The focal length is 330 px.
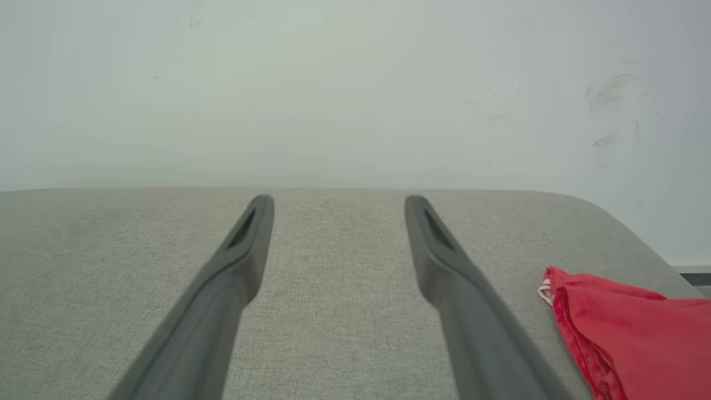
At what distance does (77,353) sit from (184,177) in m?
0.50

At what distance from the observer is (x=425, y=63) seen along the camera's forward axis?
22.62 inches

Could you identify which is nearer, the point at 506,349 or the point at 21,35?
the point at 506,349

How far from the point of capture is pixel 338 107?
618mm

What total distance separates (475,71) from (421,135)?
0.14 m

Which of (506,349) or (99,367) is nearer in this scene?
(506,349)

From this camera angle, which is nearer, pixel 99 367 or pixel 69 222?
pixel 99 367

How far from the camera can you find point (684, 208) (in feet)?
2.29

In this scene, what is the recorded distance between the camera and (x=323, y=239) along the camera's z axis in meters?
0.40

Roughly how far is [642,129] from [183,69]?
0.86 metres

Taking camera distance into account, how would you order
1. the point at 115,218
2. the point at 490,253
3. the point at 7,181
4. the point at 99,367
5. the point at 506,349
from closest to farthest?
the point at 506,349 → the point at 99,367 → the point at 490,253 → the point at 115,218 → the point at 7,181

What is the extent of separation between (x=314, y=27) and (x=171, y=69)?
0.29 m

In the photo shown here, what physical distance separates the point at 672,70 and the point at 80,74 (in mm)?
1100

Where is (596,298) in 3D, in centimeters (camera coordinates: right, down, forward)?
(19.8, 8.1, 28.1)

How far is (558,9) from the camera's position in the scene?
1.729 ft

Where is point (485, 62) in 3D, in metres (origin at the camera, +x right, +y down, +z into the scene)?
(0.223, -0.238, 0.571)

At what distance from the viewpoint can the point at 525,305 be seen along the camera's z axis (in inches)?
12.47

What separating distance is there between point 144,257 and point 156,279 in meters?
0.05

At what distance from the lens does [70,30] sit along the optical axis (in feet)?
1.86

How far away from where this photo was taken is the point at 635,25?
1.753 feet

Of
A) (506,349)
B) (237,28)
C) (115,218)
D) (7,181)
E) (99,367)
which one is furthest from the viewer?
(7,181)

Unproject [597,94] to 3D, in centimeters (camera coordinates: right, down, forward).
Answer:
(42.7, -18.6, 59.1)

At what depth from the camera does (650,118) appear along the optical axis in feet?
1.99
